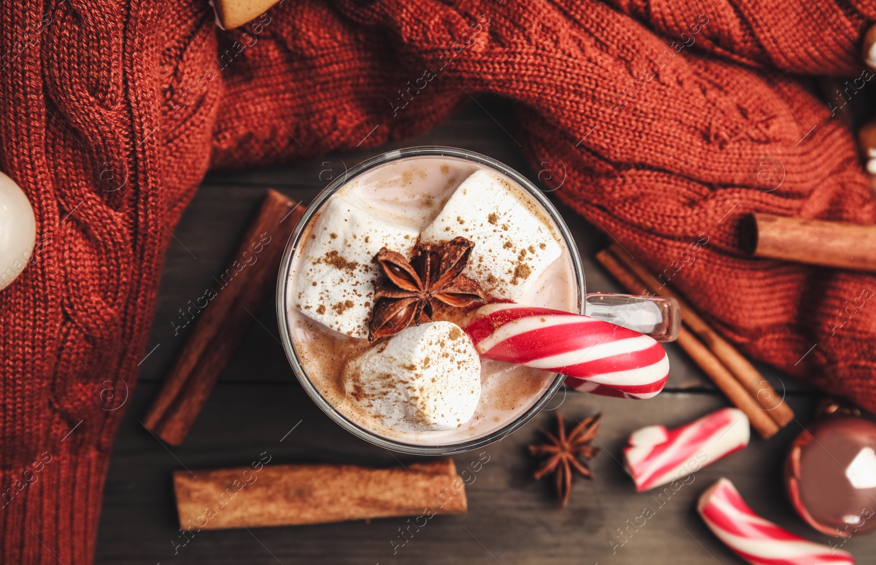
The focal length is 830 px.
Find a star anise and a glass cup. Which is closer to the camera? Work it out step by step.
Star anise: at (421, 284), depth ≈ 22.0 cm
Glass cup: at (595, 304), depth ≈ 24.6 cm
Compare the depths: 22.0 < 24.6
Closer: star anise
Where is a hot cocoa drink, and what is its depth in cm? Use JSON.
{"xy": [421, 298], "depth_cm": 22.2}
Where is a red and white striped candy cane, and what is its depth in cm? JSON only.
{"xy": [572, 349], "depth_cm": 21.6}
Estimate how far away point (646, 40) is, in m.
0.270
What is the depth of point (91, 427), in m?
0.264
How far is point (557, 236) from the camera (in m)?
0.233
